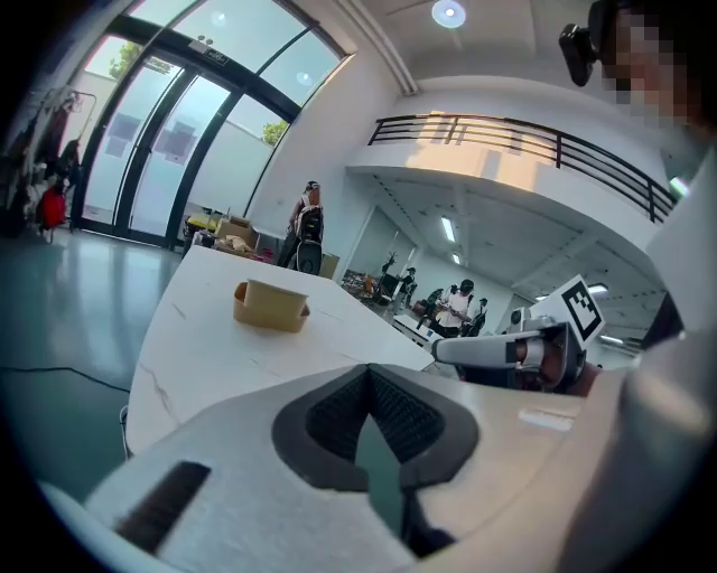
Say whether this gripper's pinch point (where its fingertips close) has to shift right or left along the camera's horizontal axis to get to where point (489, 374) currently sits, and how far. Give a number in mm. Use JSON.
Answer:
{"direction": "right", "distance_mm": 119}

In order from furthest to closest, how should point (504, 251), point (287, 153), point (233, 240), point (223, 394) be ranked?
point (504, 251)
point (287, 153)
point (233, 240)
point (223, 394)

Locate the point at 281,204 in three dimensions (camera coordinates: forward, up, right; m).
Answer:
(2.378, 1.261, -1.276)

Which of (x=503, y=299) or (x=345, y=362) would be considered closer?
(x=345, y=362)

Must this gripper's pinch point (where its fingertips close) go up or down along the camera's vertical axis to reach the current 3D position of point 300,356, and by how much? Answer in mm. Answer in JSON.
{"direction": "down", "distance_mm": 81}

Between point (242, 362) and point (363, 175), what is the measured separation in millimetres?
3839

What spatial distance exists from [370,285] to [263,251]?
10.243ft

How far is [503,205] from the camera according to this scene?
206.5 cm

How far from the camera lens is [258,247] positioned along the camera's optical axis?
2073 mm

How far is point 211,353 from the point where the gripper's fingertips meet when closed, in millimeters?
245

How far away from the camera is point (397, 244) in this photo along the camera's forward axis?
491.6 centimetres

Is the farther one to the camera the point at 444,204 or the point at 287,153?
the point at 444,204

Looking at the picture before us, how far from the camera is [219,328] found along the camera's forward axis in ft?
0.780

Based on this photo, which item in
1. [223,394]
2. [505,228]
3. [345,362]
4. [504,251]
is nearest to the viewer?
[223,394]

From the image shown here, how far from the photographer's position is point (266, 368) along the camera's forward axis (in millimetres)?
221

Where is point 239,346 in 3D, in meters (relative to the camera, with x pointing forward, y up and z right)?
(0.231, -0.102, -0.201)

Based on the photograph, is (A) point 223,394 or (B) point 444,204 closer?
(A) point 223,394

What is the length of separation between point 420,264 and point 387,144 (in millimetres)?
3705

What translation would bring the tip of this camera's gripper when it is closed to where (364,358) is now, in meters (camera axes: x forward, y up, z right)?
(0.263, -0.121, -0.003)

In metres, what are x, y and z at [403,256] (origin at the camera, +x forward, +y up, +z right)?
(5.206, 0.856, 1.300)

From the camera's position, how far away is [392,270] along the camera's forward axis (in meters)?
5.158

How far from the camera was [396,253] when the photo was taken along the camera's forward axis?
4994 millimetres

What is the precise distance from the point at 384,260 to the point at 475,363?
504.5cm

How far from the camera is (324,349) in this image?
340 mm

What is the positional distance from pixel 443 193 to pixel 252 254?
10.480 feet

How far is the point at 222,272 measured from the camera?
0.426m

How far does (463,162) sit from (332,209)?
2.322 meters
